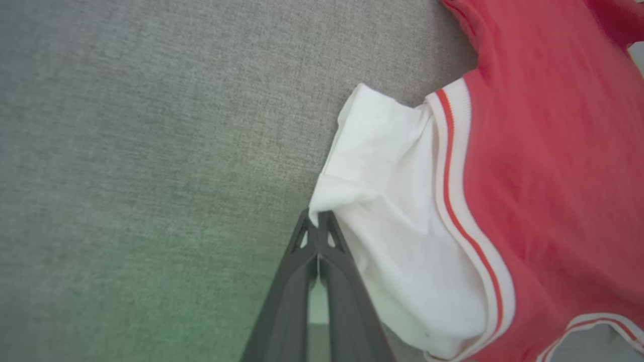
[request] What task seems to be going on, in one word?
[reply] Folding
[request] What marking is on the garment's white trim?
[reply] A thin red stripe runs along the white trim.
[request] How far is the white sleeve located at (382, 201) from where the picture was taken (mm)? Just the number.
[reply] 107
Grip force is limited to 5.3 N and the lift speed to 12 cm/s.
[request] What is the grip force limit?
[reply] 5.3 N
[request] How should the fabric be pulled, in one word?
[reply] Gently
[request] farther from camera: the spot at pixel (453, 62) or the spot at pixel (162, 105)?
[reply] spot at pixel (453, 62)
